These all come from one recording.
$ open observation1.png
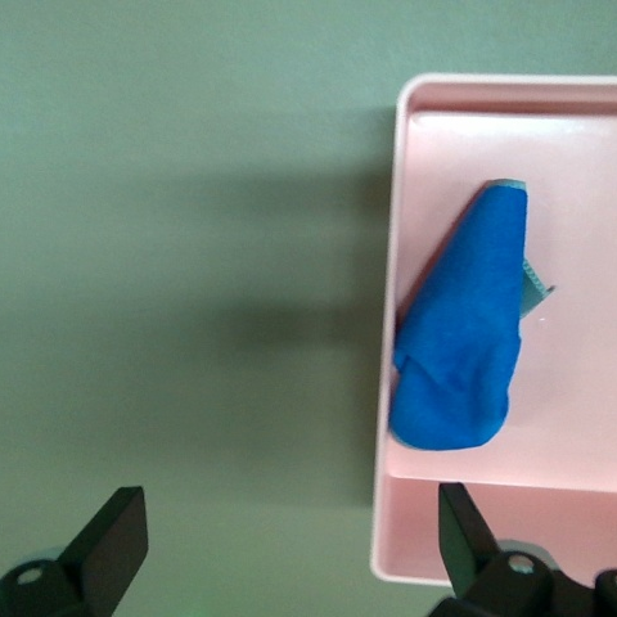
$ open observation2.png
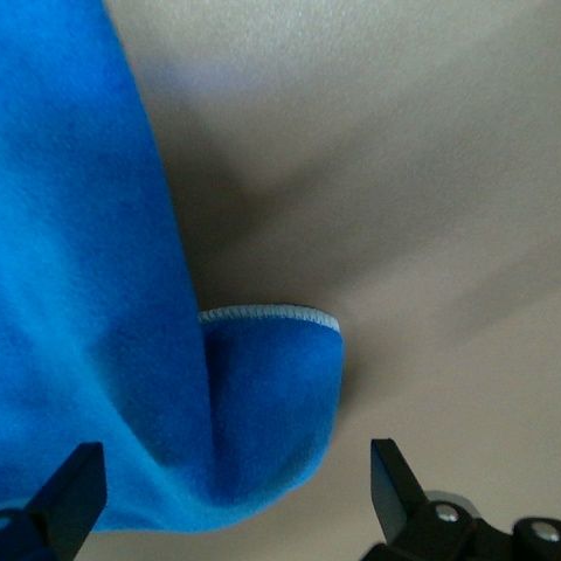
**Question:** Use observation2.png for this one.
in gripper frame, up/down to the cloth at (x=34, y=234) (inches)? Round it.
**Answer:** Relative to where the jaws point in the wrist view, the cloth at (x=34, y=234) is 3 in up.

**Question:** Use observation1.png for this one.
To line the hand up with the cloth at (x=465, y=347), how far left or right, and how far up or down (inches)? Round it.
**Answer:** For the TCP to aim directly at the cloth at (x=465, y=347), the required in-plane correction is 4 in to the right and 0 in up.

